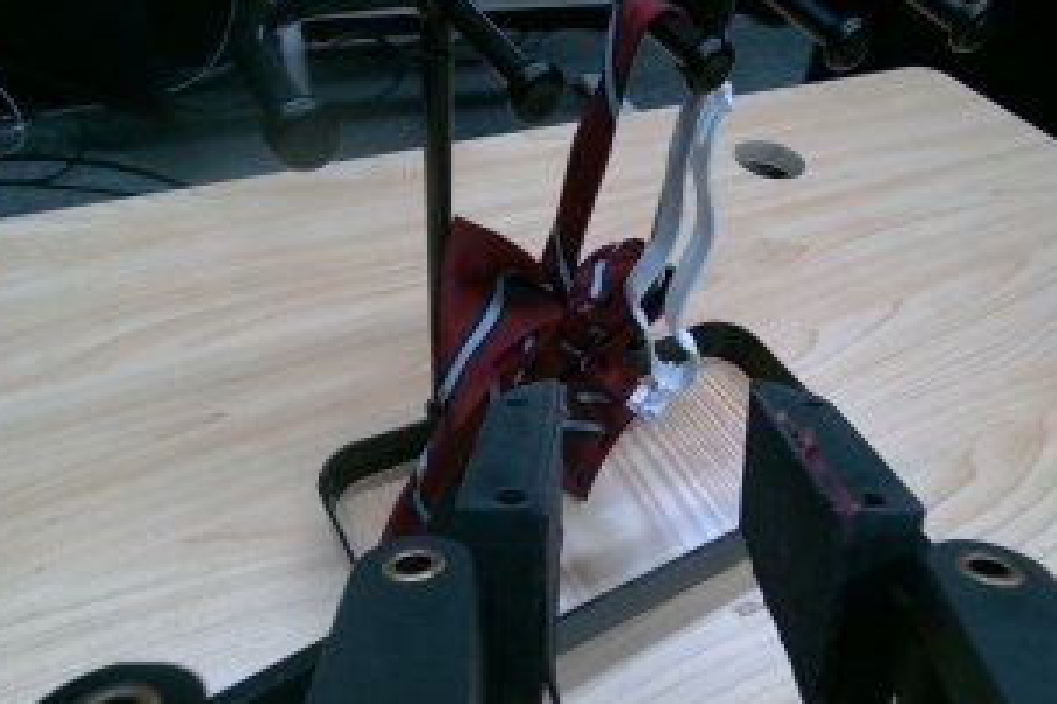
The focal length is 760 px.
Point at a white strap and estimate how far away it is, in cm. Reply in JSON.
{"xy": [691, 148], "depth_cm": 20.5}
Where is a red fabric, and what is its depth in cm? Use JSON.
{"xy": [533, 323], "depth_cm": 23.3}
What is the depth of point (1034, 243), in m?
0.481
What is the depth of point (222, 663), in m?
0.252
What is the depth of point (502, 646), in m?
0.078
